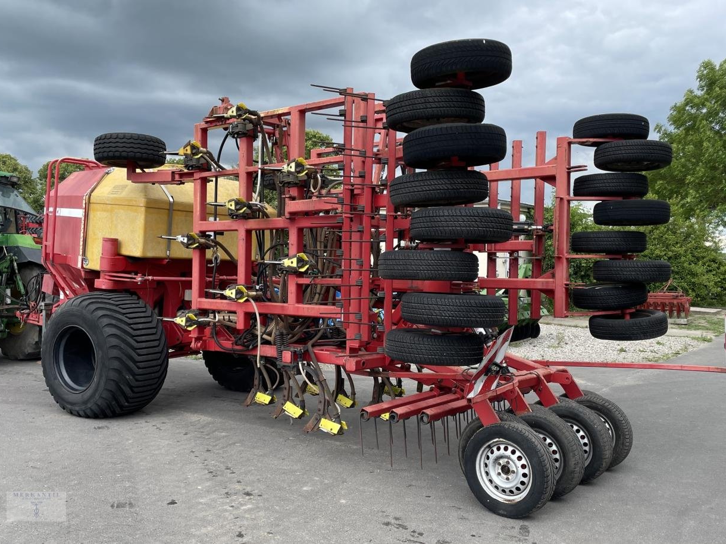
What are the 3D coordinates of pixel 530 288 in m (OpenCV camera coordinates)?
(1.26, 0.13, 4.85)

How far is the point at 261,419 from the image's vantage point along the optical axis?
613 centimetres

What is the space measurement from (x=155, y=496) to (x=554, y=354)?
8.40m

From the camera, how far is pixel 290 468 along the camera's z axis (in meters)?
4.69

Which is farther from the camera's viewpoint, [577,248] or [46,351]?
[46,351]

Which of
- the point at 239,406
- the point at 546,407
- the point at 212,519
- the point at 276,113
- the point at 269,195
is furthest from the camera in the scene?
the point at 269,195

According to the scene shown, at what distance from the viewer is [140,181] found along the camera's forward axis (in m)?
6.34

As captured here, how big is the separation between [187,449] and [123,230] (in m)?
2.36

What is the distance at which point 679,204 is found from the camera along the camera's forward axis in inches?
1070

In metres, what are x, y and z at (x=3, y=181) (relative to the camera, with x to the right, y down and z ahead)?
(-5.50, -1.38, 9.85)

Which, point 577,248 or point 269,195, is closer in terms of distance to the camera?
point 577,248

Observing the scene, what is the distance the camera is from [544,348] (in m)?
11.8

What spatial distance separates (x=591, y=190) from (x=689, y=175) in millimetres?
27976

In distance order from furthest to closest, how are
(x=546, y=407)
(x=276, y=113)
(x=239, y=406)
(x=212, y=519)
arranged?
(x=239, y=406), (x=276, y=113), (x=546, y=407), (x=212, y=519)

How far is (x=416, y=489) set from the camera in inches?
171

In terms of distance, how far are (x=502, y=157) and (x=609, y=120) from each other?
4.14 feet

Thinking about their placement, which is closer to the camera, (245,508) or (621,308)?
(245,508)

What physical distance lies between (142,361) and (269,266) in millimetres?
1394

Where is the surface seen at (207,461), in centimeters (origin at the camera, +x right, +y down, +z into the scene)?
(-116, 142, 481)

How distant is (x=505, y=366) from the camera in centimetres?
451

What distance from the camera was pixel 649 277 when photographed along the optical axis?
469 cm

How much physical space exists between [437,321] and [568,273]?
125 centimetres

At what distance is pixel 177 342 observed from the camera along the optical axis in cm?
657
